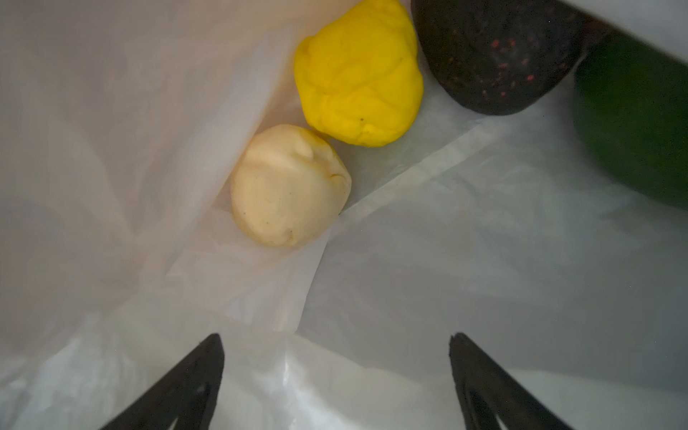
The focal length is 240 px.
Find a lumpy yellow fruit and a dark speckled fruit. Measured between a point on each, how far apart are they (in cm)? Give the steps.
Lumpy yellow fruit: pixel (357, 73), depth ≈ 11.5 cm
Dark speckled fruit: pixel (500, 48), depth ≈ 10.4 cm
Difference in the image plane ≈ 6.1 cm
Depth difference = 11.5 - 10.4 = 1.1 cm
Total distance = sqrt(difference in the image plane^2 + depth difference^2) = sqrt(6.1^2 + 1.1^2) = 6.2 cm
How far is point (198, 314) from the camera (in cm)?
22.5
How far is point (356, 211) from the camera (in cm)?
17.4
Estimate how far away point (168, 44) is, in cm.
24.8
